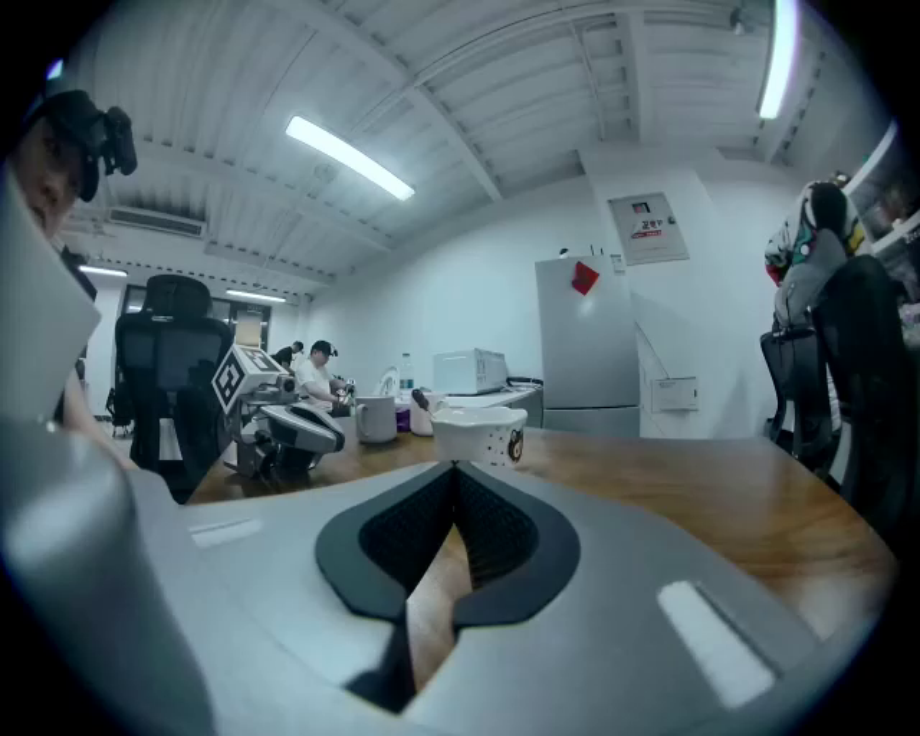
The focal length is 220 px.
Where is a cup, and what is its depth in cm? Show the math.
Pixel: (375, 414)
Edge pixels: (355, 420), (396, 420)
Size in pixels = 396 - 355 = 41 px
Physical size ≈ 7.7 cm
Distance from the camera = focal length × physical size / size in pixels = 220 × 7.7 / 41 = 41.3 cm
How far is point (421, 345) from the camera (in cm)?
232.3
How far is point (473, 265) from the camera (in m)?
2.07
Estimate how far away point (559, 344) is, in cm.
105.8
